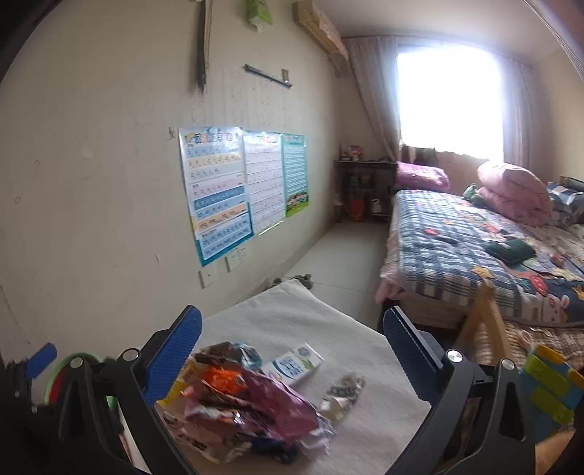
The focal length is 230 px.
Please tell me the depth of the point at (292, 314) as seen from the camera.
53 centimeters

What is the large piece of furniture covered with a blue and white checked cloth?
A bed

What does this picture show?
A gripper's two dark jaws are over a pile of colourful crumpled items on a pale surface, in a bedroom with a bed, a bright window and charts on the wall.

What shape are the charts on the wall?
Rectangular

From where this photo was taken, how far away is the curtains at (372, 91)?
209 centimeters

